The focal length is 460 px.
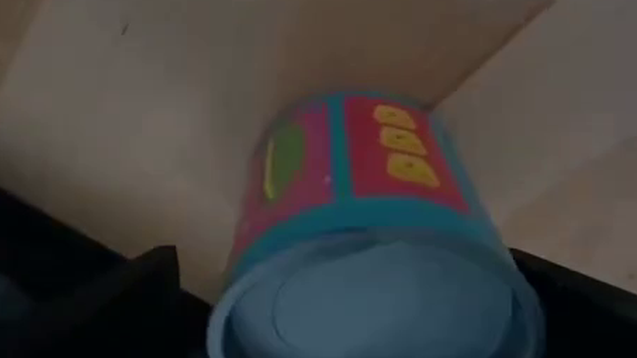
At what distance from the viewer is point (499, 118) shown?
13.2cm

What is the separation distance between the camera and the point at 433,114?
13.0 centimetres

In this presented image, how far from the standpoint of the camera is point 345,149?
0.096 m

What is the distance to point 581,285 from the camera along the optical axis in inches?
3.28

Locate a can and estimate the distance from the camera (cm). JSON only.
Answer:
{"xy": [369, 264], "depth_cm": 8.8}

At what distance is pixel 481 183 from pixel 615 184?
0.139 feet

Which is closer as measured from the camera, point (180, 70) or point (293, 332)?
point (293, 332)

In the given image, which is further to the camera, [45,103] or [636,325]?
[45,103]

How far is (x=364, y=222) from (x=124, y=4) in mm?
84

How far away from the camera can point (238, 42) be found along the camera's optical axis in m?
0.118

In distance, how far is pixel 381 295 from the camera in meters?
0.093

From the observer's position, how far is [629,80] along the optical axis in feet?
0.415

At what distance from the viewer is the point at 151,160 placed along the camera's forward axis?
0.138m

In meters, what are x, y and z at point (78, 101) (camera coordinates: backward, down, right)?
(-0.127, -0.022, -0.068)

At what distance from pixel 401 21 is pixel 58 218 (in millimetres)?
126

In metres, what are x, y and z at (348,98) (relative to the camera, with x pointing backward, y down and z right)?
(-0.118, -0.020, 0.007)

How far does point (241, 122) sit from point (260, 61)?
20mm

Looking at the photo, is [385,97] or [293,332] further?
[385,97]
